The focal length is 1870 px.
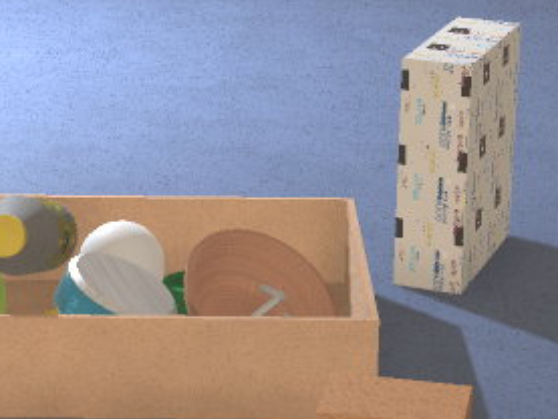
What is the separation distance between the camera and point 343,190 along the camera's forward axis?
1.77m

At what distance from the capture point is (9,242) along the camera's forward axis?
4.289 ft

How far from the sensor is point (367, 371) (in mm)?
1284

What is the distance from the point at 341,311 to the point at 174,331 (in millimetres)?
240

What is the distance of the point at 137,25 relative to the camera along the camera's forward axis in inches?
94.44

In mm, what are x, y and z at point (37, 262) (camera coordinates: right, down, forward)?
(-176, 39, 1356)

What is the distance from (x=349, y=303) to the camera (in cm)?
148.1

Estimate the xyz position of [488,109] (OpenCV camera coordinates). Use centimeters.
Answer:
(17.1, -8.2, 153.2)

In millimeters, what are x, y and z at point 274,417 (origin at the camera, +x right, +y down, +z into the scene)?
(-3, 144, 1293)

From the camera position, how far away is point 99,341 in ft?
4.17

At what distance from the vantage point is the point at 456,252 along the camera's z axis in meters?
1.51

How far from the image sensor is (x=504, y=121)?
1.59m

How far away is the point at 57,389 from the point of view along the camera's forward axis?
1.28 meters
